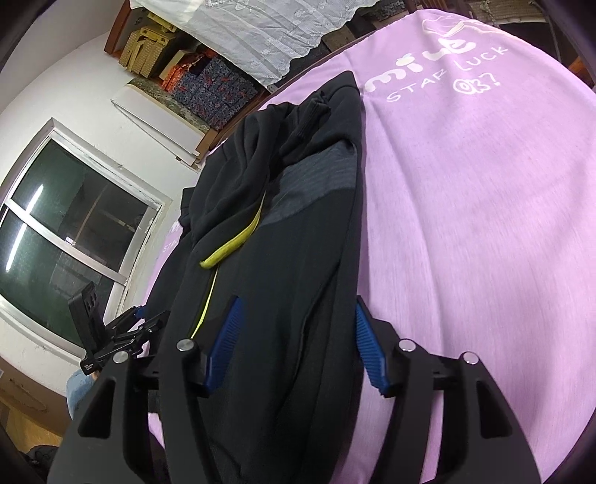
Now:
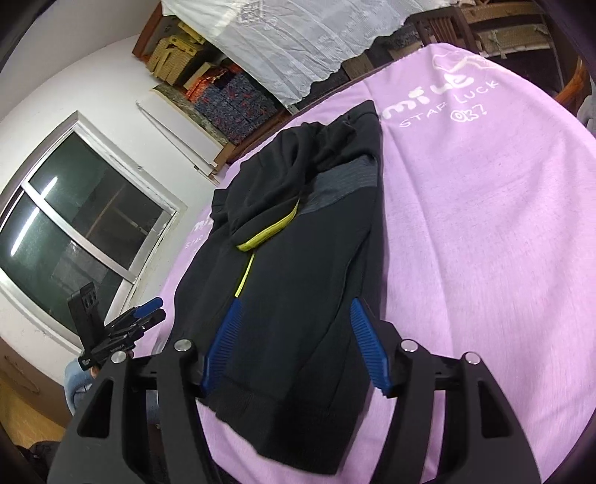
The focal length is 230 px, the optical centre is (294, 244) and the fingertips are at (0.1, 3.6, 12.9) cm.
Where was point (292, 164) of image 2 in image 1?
[250, 160]
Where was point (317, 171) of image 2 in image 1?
[284, 164]
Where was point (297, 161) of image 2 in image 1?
[255, 156]
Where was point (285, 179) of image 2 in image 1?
[241, 180]
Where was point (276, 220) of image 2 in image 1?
[234, 235]
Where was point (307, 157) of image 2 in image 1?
[272, 148]
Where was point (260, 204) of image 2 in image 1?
[213, 214]
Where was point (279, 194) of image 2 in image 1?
[233, 202]
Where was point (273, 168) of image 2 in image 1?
[235, 164]
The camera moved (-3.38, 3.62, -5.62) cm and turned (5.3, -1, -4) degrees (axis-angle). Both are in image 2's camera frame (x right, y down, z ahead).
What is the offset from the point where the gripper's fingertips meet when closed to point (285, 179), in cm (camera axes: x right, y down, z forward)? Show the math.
Same point in image 1: (241, 180)
Lens distortion: small
Without the rotation = (241, 180) rotated by (-5.3, 1, 4) degrees = (250, 199)
Shift in x = 250 - 285 = -35 px
Pixels from centre = 250 - 294 = -44 px
Depth = (focal length * move right - pixels from centre * move ahead) / shift = (230 * (-3.38) - (-44) * (-5.62)) / (-35) = (-777.4 - 247.28) / (-35) = -1024.68 / (-35) = 29.3 cm
Right of the camera ~ -1.3 cm
Down from the camera ~ -8.7 cm
From the fingertips = (right, down, depth) - fingertips = (-1.3, -8.7, 29.3) - (0.1, 3.6, 12.9) = (-1.4, -12.3, 16.4) cm
If I closed now, would that point be between the fingertips? no
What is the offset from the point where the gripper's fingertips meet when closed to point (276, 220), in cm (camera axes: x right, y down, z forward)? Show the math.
Same point in image 1: (234, 235)
Lens distortion: small
Without the rotation = (234, 235) rotated by (-5.3, 1, 4) degrees = (238, 252)
Shift in x = 238 - 276 = -38 px
Pixels from centre = 238 - 294 = -56 px
Depth = (focal length * move right - pixels from centre * move ahead) / shift = (230 * (-3.38) - (-56) * (-5.62)) / (-38) = (-777.4 - 314.72) / (-38) = -1092.12 / (-38) = 28.7 cm
Right of the camera = (x - centre x) * depth / focal length = (276 - 294) * 28.7 / 230 = -2.2 cm
Down from the camera = (y - centre y) * depth / focal length = (220 - 244) * 28.7 / 230 = -3.0 cm
From the fingertips = (right, down, depth) - fingertips = (-2.2, -3.0, 28.7) - (0.1, 3.6, 12.9) = (-2.3, -6.6, 15.8) cm
If I closed now, would that point be between the fingertips? no
